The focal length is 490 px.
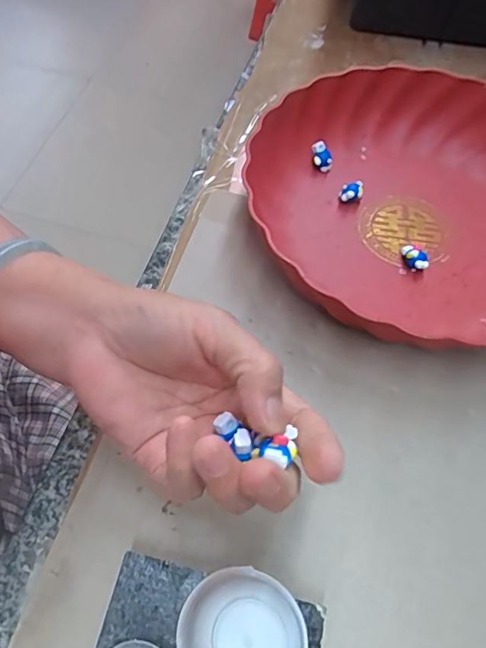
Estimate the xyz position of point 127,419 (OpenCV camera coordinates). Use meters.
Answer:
(-0.053, 0.044, 0.218)

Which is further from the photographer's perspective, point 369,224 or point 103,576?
point 369,224

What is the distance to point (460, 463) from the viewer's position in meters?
0.291

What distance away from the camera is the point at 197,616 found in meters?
0.198

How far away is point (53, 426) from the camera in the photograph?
1.088 feet

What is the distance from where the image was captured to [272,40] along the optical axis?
1.827 feet

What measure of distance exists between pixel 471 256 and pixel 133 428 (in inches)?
11.38

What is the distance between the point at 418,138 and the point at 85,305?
1.100 ft

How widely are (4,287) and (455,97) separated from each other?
0.380 meters

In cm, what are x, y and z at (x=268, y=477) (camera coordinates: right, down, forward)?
(0.9, 5.6, 17.7)

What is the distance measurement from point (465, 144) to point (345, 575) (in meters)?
0.351

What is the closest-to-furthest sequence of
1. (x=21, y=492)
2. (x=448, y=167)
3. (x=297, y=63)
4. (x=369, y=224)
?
(x=21, y=492) < (x=369, y=224) < (x=448, y=167) < (x=297, y=63)

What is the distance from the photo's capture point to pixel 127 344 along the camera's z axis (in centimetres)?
21.6

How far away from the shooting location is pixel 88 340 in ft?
0.724

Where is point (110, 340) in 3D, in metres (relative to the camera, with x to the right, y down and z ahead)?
(-0.061, 0.008, 0.218)

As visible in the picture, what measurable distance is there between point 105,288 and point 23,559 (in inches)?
5.93

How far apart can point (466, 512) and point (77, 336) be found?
228mm

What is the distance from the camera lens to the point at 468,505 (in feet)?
0.915

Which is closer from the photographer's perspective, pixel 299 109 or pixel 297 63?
pixel 299 109

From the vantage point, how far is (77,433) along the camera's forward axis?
284 mm

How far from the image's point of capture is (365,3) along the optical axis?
1.929 feet

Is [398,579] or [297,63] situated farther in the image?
[297,63]

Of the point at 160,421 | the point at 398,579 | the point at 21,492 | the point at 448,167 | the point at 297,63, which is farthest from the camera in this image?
the point at 297,63
